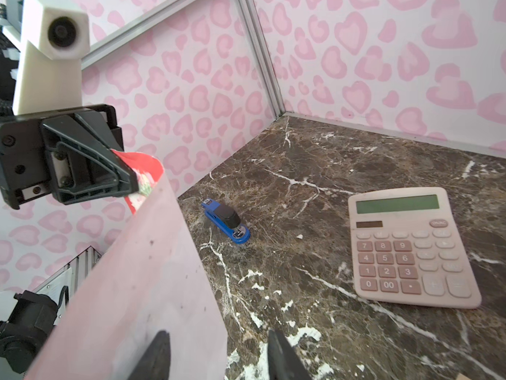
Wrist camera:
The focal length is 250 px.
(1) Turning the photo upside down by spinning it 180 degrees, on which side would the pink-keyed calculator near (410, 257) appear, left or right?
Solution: left
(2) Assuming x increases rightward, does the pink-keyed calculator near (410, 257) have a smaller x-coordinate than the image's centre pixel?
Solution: no
